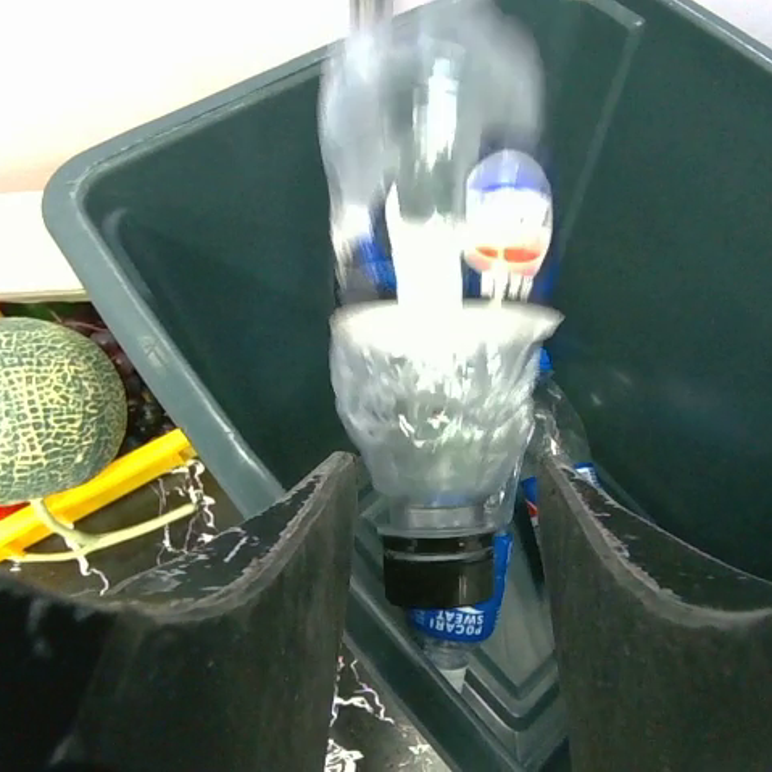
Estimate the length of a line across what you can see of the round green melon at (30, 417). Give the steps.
True size ≈ 10.5 cm
Endpoints: (30, 319), (30, 498)
Size in pixels = 498 - 319 = 179 px
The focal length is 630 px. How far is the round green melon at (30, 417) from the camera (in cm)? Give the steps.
Depth = focal length · true size / size in pixels = 630 · 10.5 / 179 = 37.0 cm
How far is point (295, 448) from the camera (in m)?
0.40
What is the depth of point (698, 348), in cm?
37.8
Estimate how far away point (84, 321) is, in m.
0.49
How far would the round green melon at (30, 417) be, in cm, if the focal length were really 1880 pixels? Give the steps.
Depth = focal length · true size / size in pixels = 1880 · 10.5 / 179 = 110.3 cm
